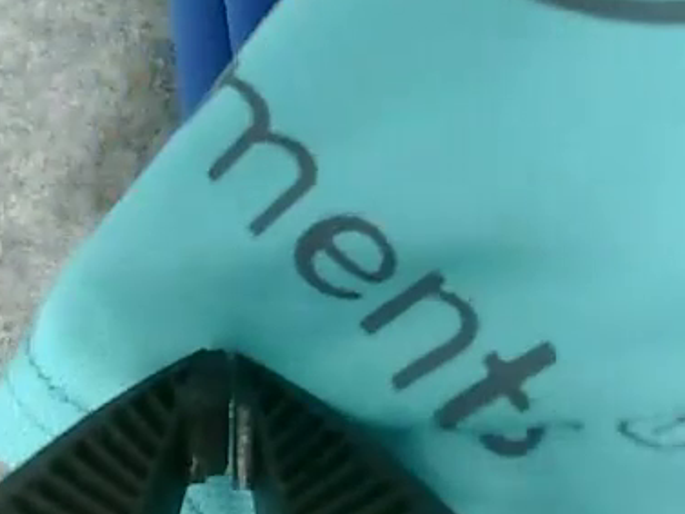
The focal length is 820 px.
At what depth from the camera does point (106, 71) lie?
0.157 metres

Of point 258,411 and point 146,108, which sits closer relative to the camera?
point 258,411

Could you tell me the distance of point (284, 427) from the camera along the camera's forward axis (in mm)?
112

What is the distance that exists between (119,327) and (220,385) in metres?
0.023

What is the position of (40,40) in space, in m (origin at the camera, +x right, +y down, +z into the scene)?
(-0.059, -0.042, 0.156)

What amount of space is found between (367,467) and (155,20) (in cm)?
9.6

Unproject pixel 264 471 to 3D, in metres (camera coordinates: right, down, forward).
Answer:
(-0.010, 0.028, 0.107)

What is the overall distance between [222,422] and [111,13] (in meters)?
0.084

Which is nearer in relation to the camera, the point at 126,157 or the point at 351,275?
the point at 351,275

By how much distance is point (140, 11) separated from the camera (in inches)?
6.06

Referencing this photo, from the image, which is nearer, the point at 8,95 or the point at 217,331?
the point at 217,331

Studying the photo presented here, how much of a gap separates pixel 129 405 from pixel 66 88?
7.6 cm

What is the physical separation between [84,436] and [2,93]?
0.085m

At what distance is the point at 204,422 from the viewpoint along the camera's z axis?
11.5cm

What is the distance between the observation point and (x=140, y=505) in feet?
0.315

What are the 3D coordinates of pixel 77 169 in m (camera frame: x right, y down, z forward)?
(-0.054, -0.018, 0.163)

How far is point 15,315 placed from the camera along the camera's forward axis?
0.563 ft

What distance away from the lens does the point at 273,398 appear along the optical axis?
118 millimetres

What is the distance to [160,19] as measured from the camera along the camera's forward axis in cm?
15.4

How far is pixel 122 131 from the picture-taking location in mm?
161

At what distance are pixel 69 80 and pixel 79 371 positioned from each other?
5.9 cm
